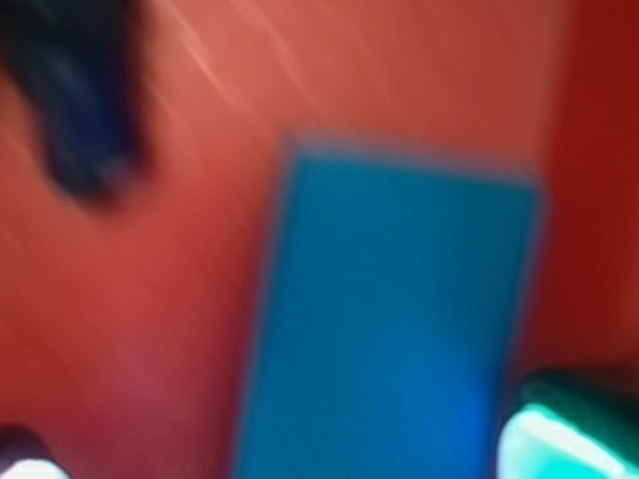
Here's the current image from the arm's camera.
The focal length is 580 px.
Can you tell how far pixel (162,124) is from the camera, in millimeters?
The depth is 86 millimeters.
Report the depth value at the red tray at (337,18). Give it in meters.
Roughly 0.088 meters from the viewpoint.
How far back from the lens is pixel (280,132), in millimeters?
Its depth is about 88 millimeters.
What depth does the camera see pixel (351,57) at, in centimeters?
Approximately 8.8 centimeters.
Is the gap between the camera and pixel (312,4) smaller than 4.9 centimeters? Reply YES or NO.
NO
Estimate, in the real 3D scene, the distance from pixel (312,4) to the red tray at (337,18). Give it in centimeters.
Just about 0.4 centimeters.
